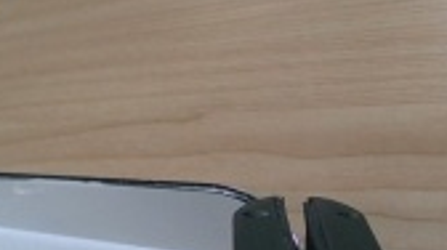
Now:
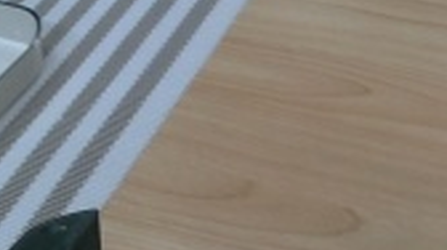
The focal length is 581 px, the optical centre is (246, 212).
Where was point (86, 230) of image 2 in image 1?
on the gripper
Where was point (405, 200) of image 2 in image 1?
out of view
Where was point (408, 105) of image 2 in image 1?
out of view
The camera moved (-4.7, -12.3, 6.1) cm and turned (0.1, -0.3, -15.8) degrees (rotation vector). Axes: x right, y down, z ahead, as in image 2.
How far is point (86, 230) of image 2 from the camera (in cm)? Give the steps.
In image 1: it moves with the camera, so can't triangulate
Estimated depth ≈ 8.8 cm
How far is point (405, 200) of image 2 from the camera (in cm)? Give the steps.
In image 1: out of view, so can't triangulate
Estimated depth ≈ 20.2 cm
